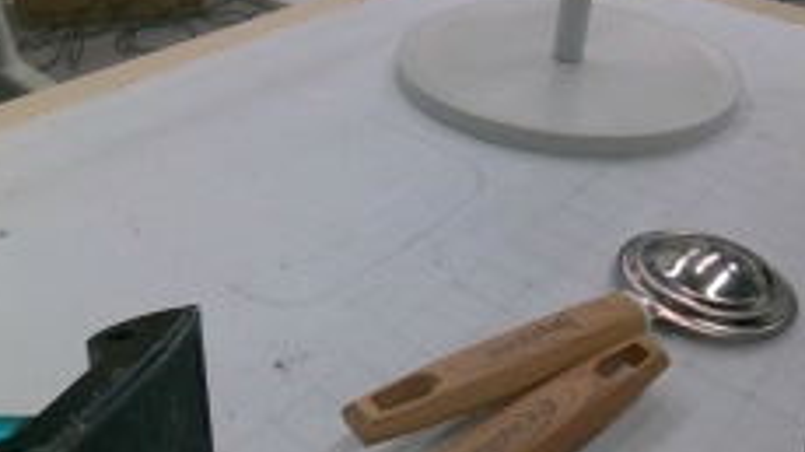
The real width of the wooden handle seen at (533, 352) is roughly 1.9 cm.
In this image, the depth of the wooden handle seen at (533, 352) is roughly 25.3 cm.
